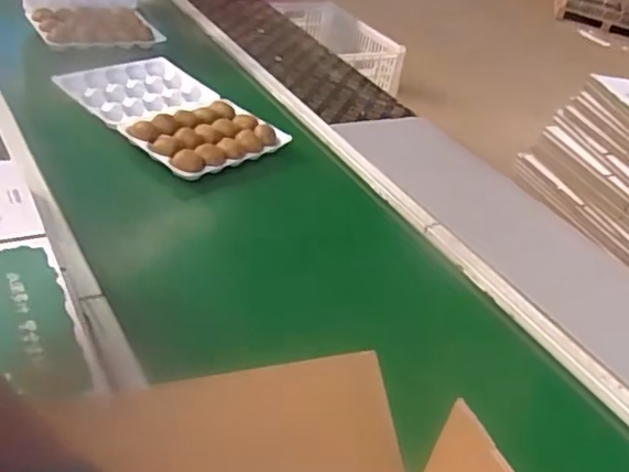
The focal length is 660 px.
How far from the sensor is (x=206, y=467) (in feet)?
1.402

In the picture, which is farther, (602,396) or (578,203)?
(578,203)

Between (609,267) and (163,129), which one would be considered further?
(163,129)

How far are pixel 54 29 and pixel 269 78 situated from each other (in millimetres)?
465

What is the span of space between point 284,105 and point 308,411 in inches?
35.11

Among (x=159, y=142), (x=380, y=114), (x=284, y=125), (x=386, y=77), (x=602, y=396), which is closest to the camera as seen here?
(x=602, y=396)

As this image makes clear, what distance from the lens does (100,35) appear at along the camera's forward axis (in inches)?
55.12

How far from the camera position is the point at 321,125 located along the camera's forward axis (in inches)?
47.25

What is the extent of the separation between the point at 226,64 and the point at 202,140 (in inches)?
16.49

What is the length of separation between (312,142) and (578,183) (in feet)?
1.504

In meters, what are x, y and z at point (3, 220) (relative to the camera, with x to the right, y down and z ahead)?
(-0.380, -0.020, 0.819)

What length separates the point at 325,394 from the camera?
0.470 metres

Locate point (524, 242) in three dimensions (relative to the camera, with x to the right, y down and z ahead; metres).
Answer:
(0.366, 0.011, 1.128)

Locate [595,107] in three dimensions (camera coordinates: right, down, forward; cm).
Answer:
(48.3, -22.1, 110.8)

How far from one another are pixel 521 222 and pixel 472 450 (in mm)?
809

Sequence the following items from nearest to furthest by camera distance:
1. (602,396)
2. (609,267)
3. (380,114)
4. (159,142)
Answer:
(602,396), (609,267), (159,142), (380,114)

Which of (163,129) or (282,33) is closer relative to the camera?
(163,129)

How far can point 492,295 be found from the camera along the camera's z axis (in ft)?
2.987

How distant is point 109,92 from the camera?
121.0cm

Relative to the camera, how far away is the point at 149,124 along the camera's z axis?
1.105m

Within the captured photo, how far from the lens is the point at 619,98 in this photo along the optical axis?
3.597ft

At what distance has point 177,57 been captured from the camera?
1366 millimetres

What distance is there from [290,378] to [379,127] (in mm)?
843
